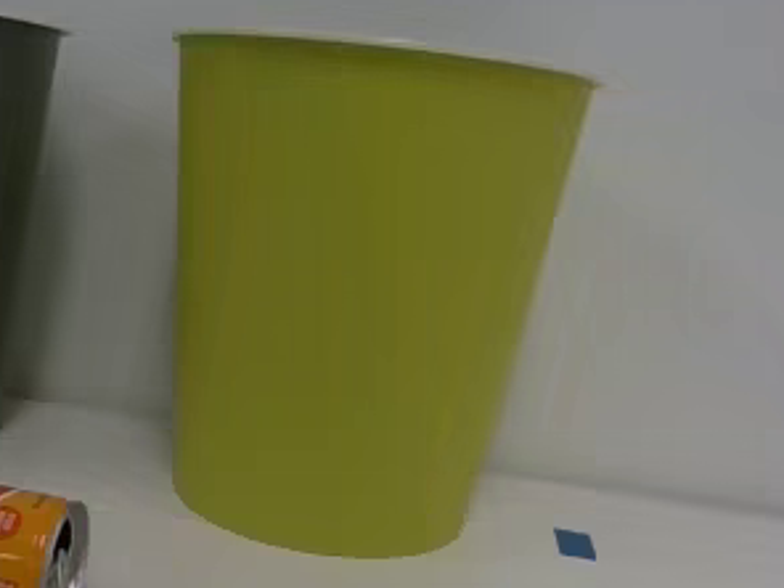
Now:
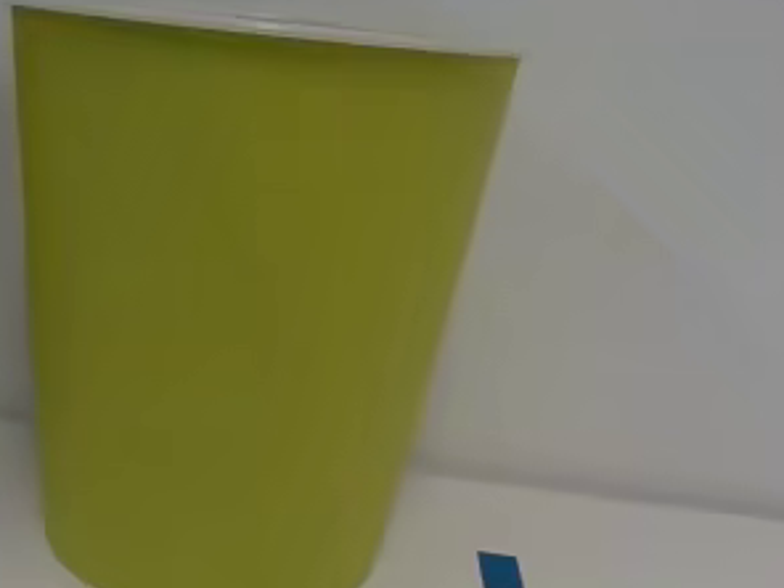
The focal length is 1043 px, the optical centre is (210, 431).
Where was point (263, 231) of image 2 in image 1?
[380, 209]
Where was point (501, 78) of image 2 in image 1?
[580, 96]
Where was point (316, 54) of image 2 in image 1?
[428, 65]
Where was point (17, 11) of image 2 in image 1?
[183, 40]
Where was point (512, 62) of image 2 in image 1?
[590, 84]
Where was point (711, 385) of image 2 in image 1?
[769, 401]
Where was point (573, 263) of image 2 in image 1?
[641, 287]
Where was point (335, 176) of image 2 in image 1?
[440, 165]
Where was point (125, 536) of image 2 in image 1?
[250, 477]
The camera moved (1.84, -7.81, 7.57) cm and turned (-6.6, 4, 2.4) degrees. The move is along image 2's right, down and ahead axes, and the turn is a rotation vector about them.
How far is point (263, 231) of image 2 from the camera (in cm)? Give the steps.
Same point in image 1: (380, 209)
Lens distortion: small
Corrected for the turn = (380, 209) rotated by (6.6, -4, -2.4) degrees = (298, 77)
Disparity in y = 77 - 231 = -154 px
Pixels from centre = 77 - 431 = -354 px
Depth = (focal length · move down - pixels from centre · move ahead) / disparity = (1043 · (-7.81) - (-354) · 7.57) / (-154) = (-8145.83 - (-2679.78)) / (-154) = -5466.05 / (-154) = 35.5 cm
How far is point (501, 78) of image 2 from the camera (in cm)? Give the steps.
Same point in image 1: (580, 96)
Lens distortion: small
Corrected for the turn = (580, 96) rotated by (6.6, -4, -2.4) degrees = (498, -47)
Disparity in y = -47 - 78 = -125 px
Pixels from centre = -47 - 431 = -478 px
Depth = (focal length · move down - pixels from centre · move ahead) / disparity = (1043 · (-7.81) - (-478) · 7.57) / (-125) = (-8145.83 - (-3618.46)) / (-125) = -4527.37 / (-125) = 36.2 cm
